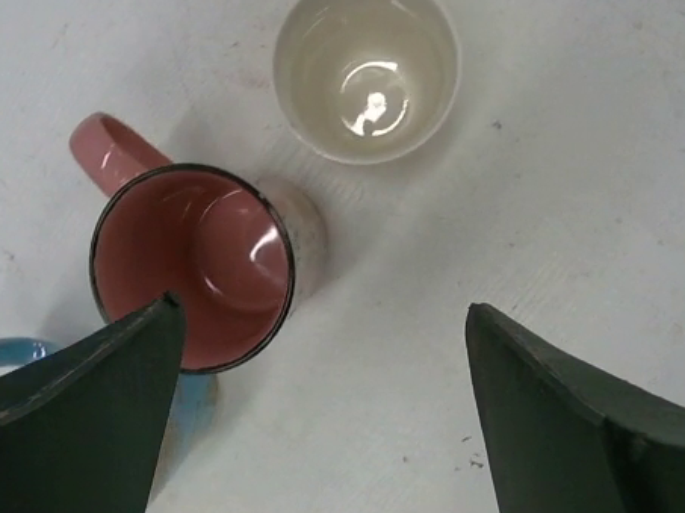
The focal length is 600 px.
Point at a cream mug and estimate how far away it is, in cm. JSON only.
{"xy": [399, 83], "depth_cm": 33.6}
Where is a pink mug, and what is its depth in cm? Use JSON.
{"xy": [188, 230], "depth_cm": 33.6}
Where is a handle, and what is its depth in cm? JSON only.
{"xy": [111, 152], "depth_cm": 24.8}
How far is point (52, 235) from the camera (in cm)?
36.5
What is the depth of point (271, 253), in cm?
34.6
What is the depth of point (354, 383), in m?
0.357
